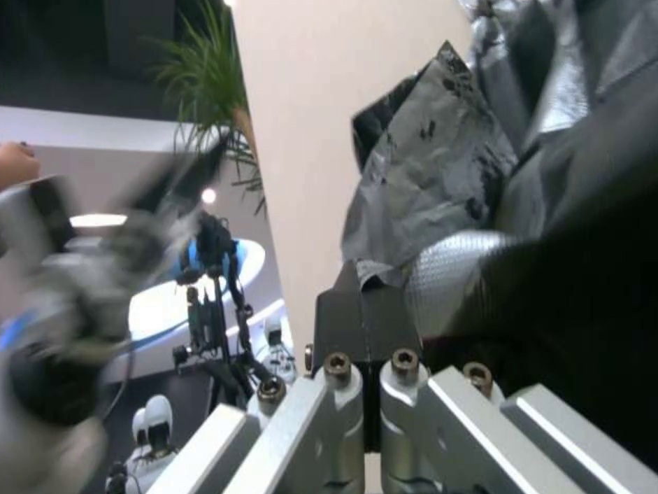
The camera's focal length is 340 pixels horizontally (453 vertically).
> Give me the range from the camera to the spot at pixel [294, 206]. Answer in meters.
Estimated at 0.664 m.
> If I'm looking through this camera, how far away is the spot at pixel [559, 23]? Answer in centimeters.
Approximately 20.7 cm.
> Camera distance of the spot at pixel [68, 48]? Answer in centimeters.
The spot at pixel [68, 48] sits about 283.3 cm away.
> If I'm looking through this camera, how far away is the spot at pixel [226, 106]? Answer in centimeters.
139.4 cm or so.
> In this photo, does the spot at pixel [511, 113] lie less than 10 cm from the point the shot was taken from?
No.
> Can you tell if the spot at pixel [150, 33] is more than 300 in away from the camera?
No.
